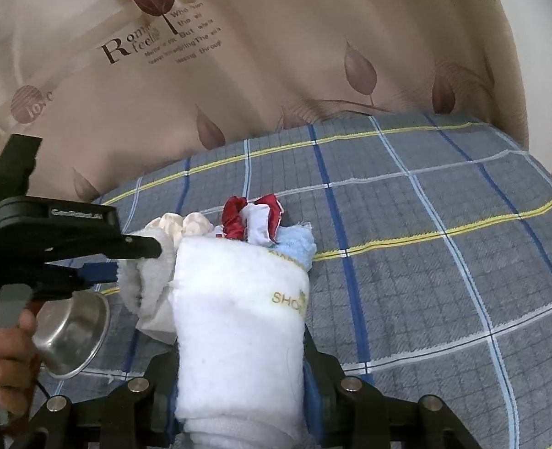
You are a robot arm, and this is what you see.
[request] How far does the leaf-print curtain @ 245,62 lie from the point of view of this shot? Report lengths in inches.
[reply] 14.6 inches
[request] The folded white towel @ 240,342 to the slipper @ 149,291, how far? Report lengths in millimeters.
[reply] 150 millimeters
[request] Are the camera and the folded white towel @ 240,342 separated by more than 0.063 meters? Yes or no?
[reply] Yes
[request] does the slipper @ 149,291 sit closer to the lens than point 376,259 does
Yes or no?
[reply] Yes
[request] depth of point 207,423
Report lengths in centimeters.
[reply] 6.6 centimeters
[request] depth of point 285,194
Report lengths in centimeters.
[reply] 34.6 centimeters
